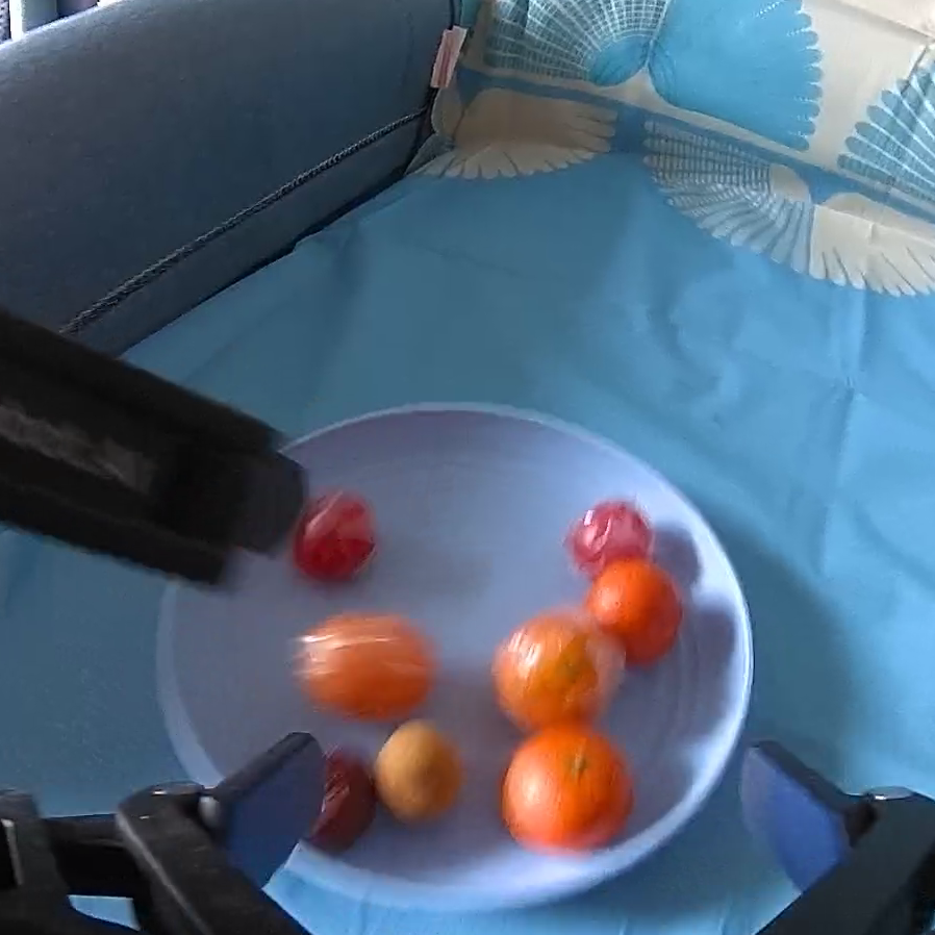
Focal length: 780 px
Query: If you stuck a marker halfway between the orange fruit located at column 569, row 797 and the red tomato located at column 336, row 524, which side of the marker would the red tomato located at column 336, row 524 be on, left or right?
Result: Left.
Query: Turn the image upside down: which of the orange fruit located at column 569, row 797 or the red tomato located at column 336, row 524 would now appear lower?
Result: The red tomato.
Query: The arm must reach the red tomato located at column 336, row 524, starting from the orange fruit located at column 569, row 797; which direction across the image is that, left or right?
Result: Left.
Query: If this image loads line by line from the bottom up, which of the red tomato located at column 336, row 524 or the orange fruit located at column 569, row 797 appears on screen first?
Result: The orange fruit.
